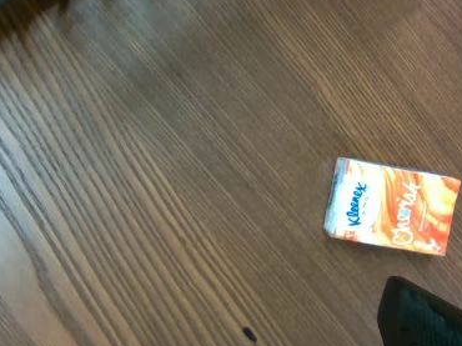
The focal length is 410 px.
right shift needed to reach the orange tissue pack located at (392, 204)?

Yes

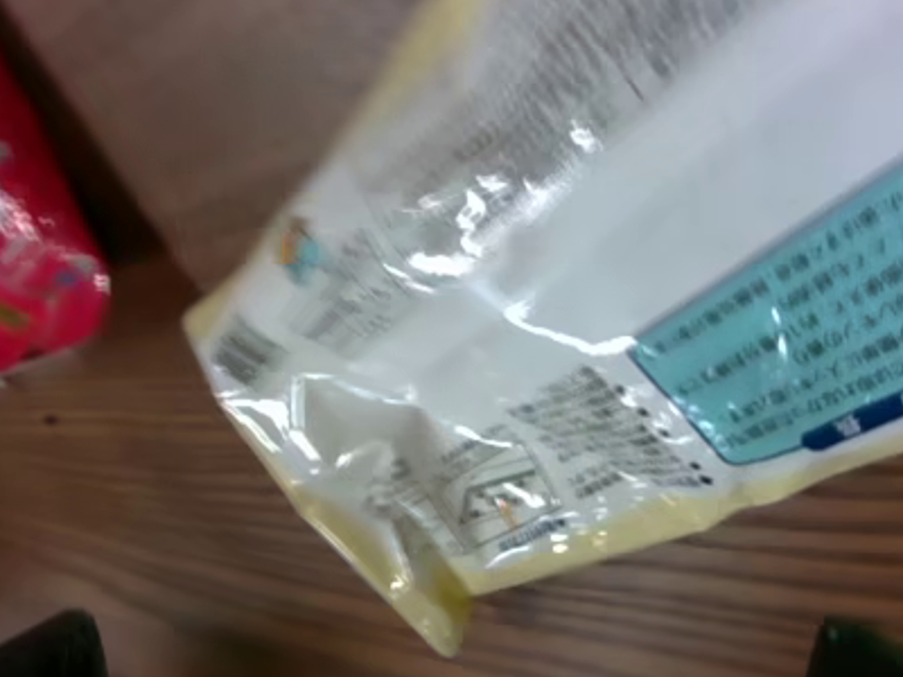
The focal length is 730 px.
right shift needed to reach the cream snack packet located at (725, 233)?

Yes

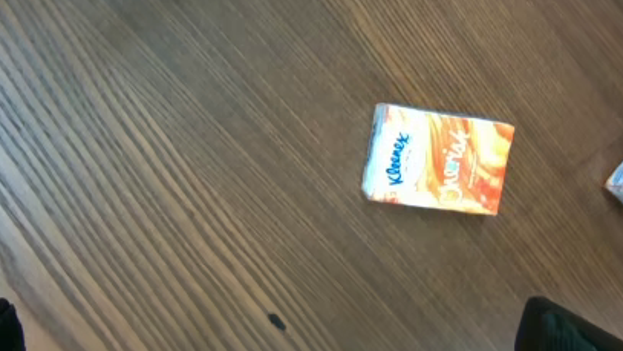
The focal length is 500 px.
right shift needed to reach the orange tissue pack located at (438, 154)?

Yes

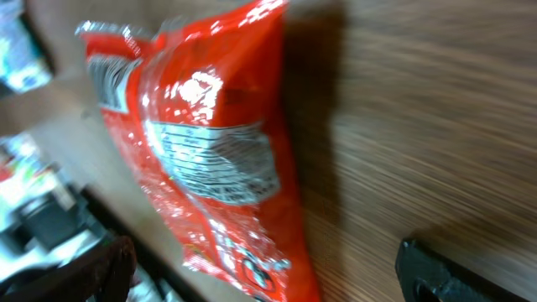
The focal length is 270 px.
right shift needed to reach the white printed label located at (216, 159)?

No

